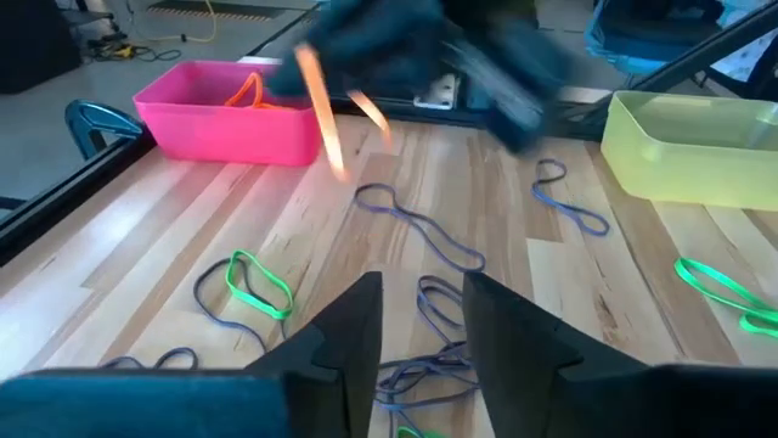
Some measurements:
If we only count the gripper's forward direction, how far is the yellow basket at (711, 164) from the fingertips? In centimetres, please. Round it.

around 26 cm

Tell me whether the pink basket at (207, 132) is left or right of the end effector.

left

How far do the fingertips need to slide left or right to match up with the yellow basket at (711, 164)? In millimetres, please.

right 283 mm

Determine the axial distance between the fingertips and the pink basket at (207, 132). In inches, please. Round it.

around 12 in

